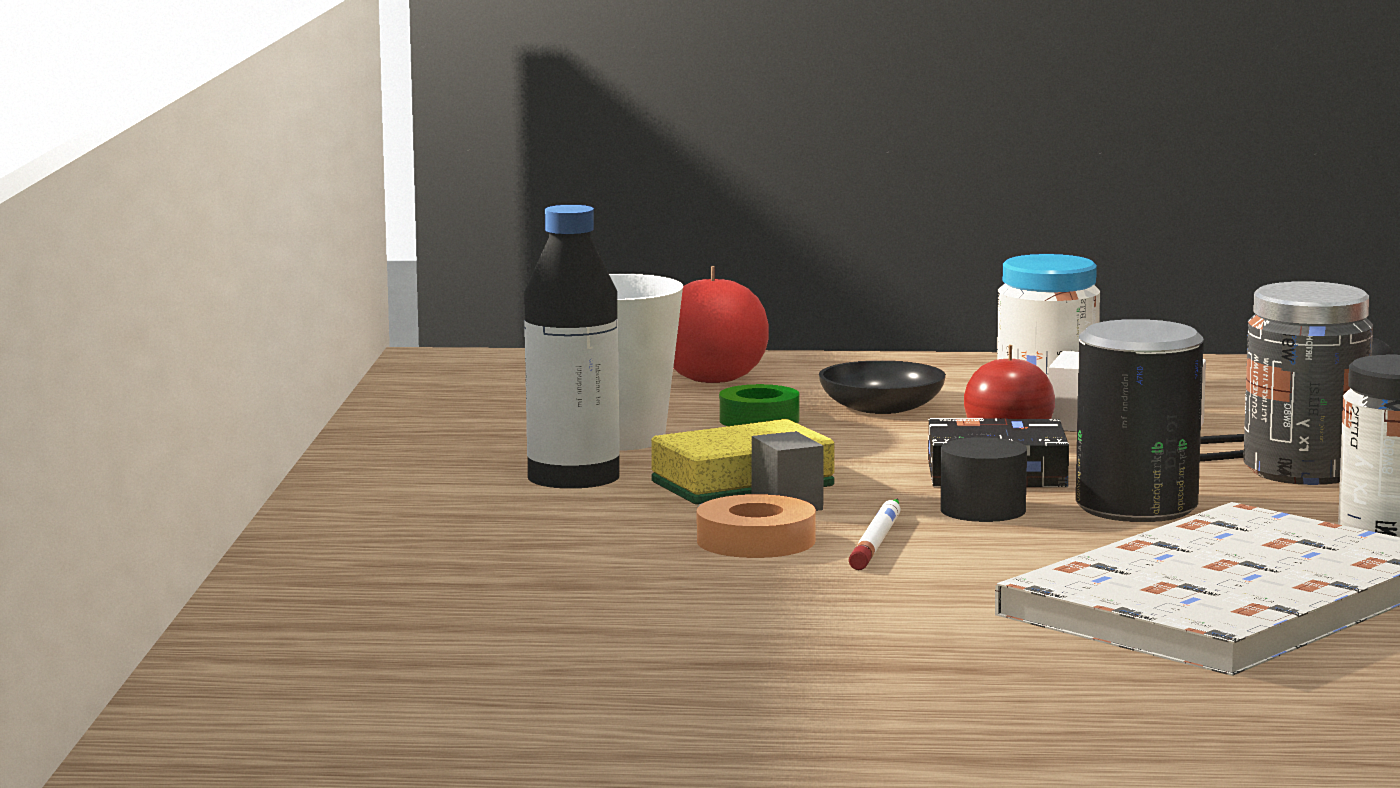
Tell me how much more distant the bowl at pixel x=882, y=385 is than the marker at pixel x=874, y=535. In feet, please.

By about 1.2 feet.

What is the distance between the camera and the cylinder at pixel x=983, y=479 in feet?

I'd say 6.1 feet.

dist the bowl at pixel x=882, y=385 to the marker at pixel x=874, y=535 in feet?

It's about 1.3 feet.

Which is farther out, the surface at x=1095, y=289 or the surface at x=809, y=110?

That would be the surface at x=809, y=110.

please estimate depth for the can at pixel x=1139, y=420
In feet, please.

I'd say 6.0 feet.

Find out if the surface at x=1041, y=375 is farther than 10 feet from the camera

no

